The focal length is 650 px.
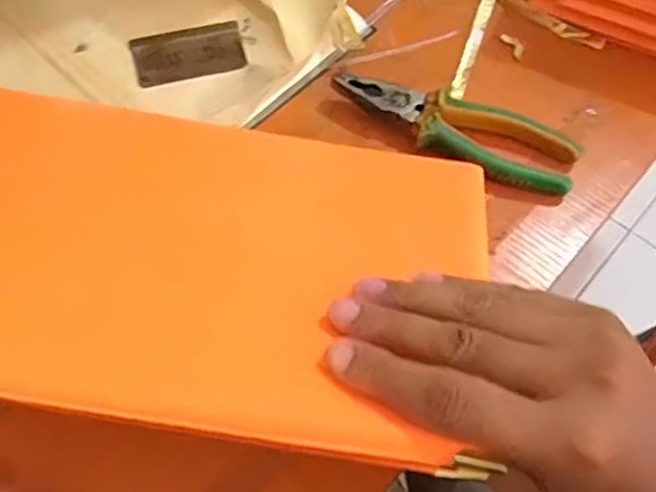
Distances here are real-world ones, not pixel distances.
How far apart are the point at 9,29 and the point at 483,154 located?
1.173 feet

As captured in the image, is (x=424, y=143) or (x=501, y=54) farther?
(x=501, y=54)

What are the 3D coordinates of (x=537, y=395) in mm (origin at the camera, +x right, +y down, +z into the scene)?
(77, 55, 233)

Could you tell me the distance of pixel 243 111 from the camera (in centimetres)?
46.1

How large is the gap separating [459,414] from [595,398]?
0.160 feet

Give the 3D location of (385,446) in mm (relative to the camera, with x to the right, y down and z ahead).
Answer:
(21, 74, 237)

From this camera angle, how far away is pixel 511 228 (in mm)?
416

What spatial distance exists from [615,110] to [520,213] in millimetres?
123

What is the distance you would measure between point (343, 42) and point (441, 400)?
0.317m

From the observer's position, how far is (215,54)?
48.6cm

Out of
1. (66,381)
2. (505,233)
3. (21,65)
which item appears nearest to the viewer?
(66,381)

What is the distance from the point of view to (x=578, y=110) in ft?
1.536

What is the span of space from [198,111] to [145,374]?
0.770 ft

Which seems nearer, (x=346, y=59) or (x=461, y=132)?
(x=461, y=132)

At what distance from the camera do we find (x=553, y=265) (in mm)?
411

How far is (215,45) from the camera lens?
0.490 metres

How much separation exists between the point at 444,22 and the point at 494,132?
13.1cm

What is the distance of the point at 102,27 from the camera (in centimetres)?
49.9

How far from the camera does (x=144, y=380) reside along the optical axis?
27.6 cm

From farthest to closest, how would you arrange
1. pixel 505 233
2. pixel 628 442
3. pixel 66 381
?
pixel 505 233
pixel 66 381
pixel 628 442

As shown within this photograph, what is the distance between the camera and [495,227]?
0.415 metres

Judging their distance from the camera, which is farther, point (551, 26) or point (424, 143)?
point (551, 26)

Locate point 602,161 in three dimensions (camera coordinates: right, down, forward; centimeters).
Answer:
(19.4, -5.9, 45.2)
